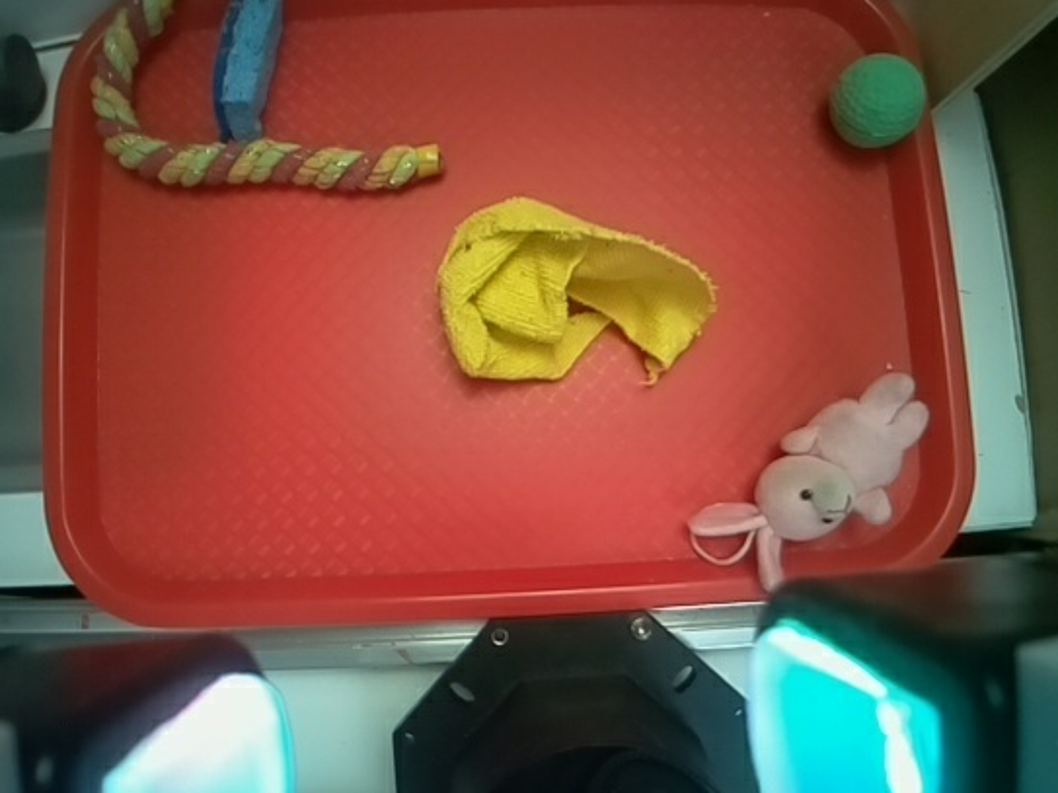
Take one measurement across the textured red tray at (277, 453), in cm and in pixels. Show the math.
True span: about 43.6 cm
Edges: (48, 302), (954, 285)
Span in pixels = sqrt((954 - 48)^2 + (302 - 285)^2) = 906 px
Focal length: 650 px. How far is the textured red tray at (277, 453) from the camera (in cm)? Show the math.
Distance from the camera = focal length * true span / span in pixels = 650 * 43.6 / 906 = 31.3 cm
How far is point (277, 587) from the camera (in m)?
0.295
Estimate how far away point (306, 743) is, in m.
0.302
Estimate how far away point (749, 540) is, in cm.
29.6
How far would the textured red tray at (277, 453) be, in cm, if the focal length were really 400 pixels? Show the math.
Distance from the camera = focal length * true span / span in pixels = 400 * 43.6 / 906 = 19.2 cm
